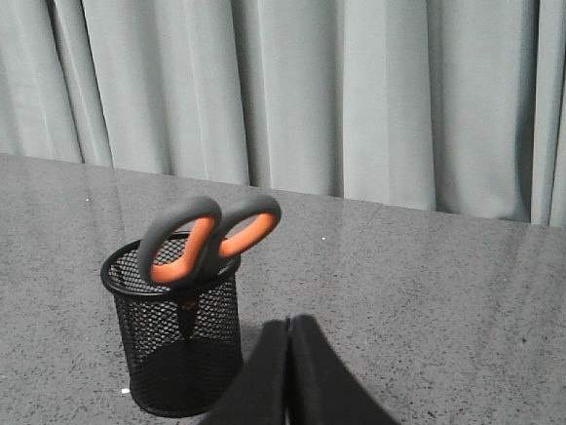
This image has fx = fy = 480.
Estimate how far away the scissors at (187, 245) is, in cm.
24.9
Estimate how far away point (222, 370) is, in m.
0.317
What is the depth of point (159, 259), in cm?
35.2
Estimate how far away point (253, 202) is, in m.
0.250
